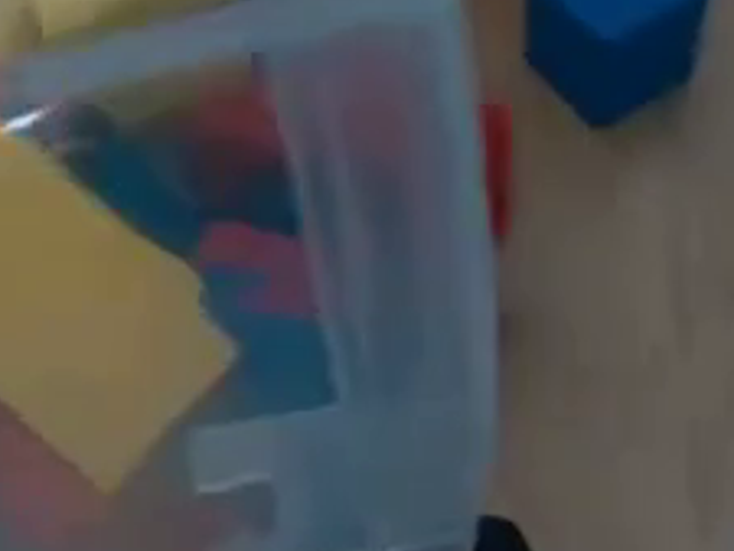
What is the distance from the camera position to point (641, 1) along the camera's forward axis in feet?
0.80

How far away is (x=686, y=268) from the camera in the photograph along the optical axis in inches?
9.45

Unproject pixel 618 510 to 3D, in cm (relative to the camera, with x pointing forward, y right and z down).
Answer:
(21.4, 5.1, 4.8)

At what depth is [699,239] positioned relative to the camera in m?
0.24

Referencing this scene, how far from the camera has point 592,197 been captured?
0.829ft

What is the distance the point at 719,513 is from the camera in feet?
0.69

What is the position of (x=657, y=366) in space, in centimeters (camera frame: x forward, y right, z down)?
(22.9, 6.2, 2.0)

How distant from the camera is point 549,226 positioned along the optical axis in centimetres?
25.0

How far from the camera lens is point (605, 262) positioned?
0.797 feet

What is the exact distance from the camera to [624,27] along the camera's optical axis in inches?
9.52

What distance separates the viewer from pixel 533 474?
0.22 meters

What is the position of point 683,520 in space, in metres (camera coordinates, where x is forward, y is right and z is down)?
(0.211, 0.063, 0.049)
